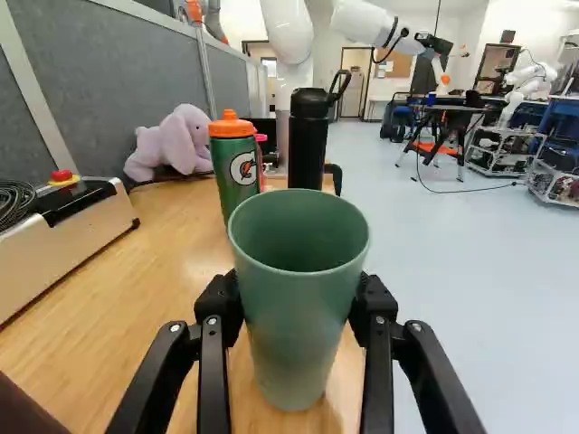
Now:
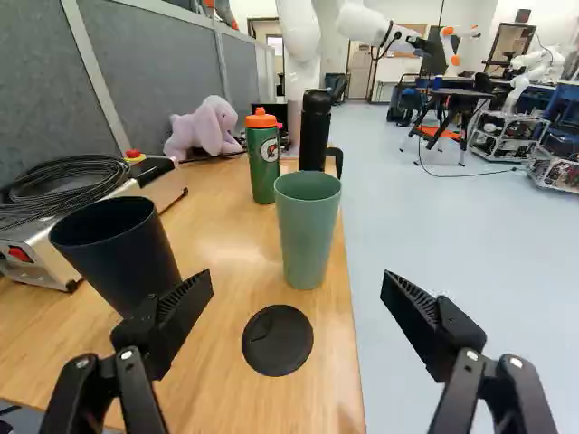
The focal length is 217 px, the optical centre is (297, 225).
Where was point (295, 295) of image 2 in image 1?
[271, 427]
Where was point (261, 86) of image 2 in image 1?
[252, 102]
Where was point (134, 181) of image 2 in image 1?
[38, 216]
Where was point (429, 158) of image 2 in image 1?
[426, 174]
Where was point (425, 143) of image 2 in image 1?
[422, 158]
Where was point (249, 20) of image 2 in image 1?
[243, 42]
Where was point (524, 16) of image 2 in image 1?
[509, 37]
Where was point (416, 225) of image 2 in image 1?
[421, 246]
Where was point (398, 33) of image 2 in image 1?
[405, 30]
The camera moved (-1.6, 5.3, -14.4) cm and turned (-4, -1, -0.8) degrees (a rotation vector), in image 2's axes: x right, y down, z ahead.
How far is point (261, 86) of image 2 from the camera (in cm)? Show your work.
Same point in image 1: (252, 102)
Lens distortion: small
Without the rotation = (252, 102) rotated by (4, 1, 0.8) degrees = (256, 81)
Shift in x = 256 − 261 = -5 px, too small to triangulate
Estimated depth ≈ 198.9 cm
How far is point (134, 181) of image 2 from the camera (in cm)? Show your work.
Same point in image 1: (38, 216)
Lens distortion: too large to triangulate
Estimated depth ≈ 43.1 cm
